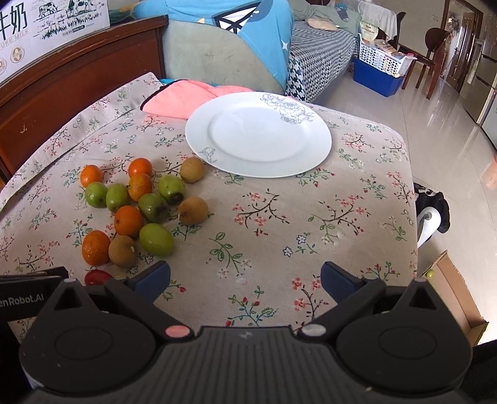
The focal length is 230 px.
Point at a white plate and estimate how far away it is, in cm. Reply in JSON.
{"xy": [263, 135], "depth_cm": 30.9}
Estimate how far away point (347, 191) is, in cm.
26.0
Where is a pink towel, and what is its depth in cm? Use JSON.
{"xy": [176, 100], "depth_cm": 35.6}
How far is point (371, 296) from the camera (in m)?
0.069
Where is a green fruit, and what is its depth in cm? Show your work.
Pixel: (156, 239)
Opposite edges: (153, 254), (159, 224)
Span in pixels = √((159 - 153)² + (254 - 224)²) = 31 px
Actual span ≈ 2.7 cm
Distance from the camera = focal length × actual span / span in pixels = 230 × 2.7 / 31 = 20.0 cm
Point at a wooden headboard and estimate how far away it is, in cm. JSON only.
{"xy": [78, 61], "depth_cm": 27.2}
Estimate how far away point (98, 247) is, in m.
0.175
